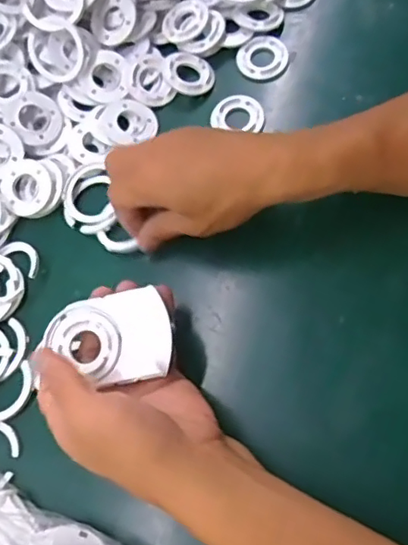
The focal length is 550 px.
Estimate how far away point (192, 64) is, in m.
0.468
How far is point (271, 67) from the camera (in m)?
0.475
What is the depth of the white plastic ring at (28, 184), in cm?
43.9
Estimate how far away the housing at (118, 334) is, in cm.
36.1
